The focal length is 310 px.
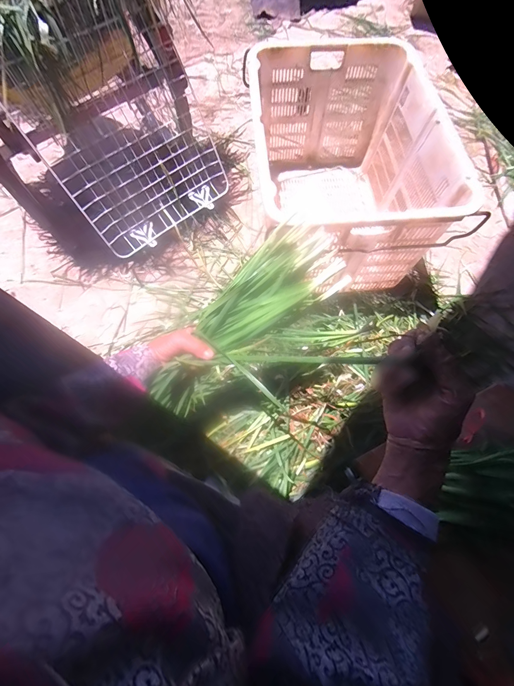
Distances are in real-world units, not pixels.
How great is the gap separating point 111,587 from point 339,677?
0.18 meters

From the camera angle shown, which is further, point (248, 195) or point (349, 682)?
point (248, 195)

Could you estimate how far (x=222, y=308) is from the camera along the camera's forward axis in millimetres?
455

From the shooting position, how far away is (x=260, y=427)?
0.61 meters

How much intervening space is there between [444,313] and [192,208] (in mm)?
889

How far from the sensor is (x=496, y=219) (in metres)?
1.18

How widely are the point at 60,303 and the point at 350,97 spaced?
1.20 m

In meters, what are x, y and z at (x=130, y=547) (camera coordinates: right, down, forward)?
(-0.087, 0.140, 0.212)

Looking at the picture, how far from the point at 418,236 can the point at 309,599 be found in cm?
76.4

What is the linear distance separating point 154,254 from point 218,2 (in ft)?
6.58

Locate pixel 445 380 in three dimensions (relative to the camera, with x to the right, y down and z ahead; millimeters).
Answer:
(169, 34, 276)

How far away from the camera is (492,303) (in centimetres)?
103.6

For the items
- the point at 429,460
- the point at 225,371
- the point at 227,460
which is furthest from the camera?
the point at 225,371

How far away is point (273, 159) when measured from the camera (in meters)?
1.23

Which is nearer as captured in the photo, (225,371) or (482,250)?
(225,371)

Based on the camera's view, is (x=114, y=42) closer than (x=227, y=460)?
No

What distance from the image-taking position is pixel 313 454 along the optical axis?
1.997ft

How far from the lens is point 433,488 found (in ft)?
0.96

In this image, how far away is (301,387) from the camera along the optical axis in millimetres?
658

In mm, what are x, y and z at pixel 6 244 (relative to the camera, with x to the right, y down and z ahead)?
(-873, -343, 1070)

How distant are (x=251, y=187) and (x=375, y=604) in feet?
4.12

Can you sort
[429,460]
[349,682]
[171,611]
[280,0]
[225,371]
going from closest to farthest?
[171,611], [349,682], [429,460], [225,371], [280,0]

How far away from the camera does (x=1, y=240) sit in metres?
1.07
